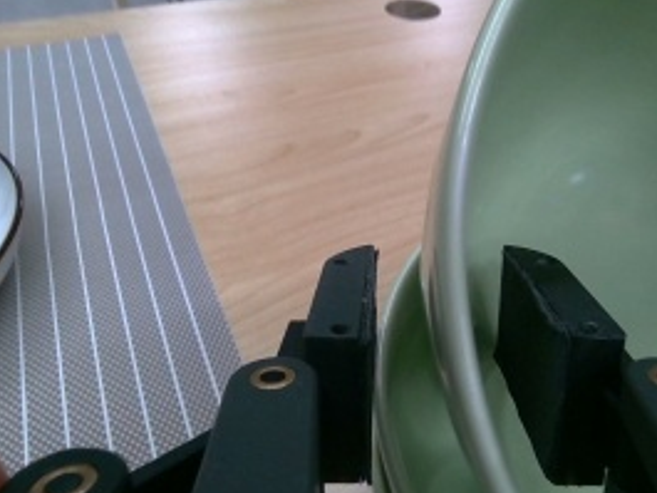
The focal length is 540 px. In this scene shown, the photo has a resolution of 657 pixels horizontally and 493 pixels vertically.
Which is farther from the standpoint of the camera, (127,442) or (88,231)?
(88,231)

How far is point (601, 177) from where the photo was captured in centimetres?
12.6

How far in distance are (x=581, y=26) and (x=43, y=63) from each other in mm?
400

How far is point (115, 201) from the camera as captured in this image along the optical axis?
28.9cm

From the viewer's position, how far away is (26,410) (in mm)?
204

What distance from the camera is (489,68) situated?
0.277 ft

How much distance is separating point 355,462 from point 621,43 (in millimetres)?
101

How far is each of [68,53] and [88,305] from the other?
0.836 ft

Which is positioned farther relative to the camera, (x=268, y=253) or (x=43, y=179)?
(x=43, y=179)

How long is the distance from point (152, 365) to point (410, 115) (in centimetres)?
22.2

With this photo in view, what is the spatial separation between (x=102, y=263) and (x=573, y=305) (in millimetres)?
227

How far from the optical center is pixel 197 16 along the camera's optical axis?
46.4 centimetres

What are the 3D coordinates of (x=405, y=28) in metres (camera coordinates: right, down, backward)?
(0.065, -0.181, -0.446)

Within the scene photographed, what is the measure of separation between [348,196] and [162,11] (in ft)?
0.952

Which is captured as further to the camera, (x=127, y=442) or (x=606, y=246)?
(x=127, y=442)

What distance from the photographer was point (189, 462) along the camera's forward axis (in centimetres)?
6.9

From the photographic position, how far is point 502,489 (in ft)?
0.224

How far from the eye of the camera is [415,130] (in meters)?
0.335

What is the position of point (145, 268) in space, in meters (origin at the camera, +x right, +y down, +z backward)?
(-0.081, 0.010, -0.253)

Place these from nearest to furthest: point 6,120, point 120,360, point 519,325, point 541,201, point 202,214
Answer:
point 519,325 < point 541,201 < point 120,360 < point 202,214 < point 6,120

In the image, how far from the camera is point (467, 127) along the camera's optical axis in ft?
0.268

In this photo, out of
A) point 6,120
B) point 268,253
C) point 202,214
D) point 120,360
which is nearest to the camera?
point 120,360

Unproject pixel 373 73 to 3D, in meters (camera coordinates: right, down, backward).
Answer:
(0.033, -0.124, -0.389)
